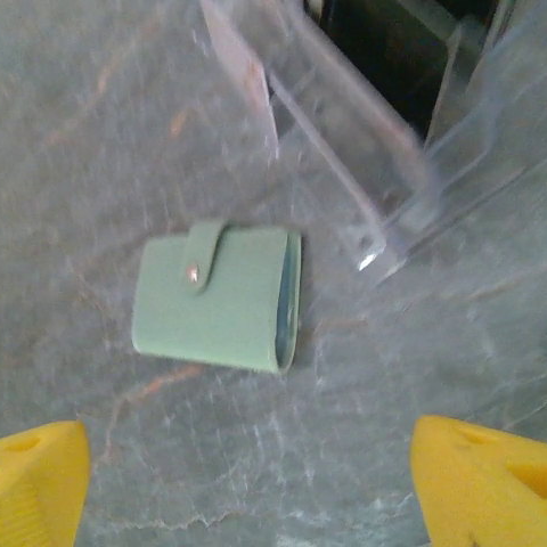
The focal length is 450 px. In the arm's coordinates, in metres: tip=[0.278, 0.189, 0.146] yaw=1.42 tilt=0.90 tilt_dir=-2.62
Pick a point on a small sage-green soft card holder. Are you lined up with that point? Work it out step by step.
Small sage-green soft card holder: pixel (215, 301)
Going straight down, the gripper lands at: (426, 398)
Offset right in the picture ≈ -0.102 m
Offset up in the picture ≈ 0.048 m
Picture right, in the arm's axes = (cos(yaw), sin(yaw)) = (cos(1.42), sin(1.42)) = (0.150, 0.989)
Picture up, in the arm's axes = (-sin(yaw), cos(yaw)) = (-0.989, 0.150)
Move = offset right × picture right + offset up × picture up = -0.102 × (0.150, 0.989) + 0.048 × (-0.989, 0.150) = (-0.063, -0.094) m
Goal = tip + move = (0.278, 0.189) + (-0.063, -0.094) = (0.215, 0.095) m
Distance to move = √((-0.063)² + (-0.094)²) = 0.113 m
Lined up (within 0.02 m)? 0.113 ≥ 0.02, so no
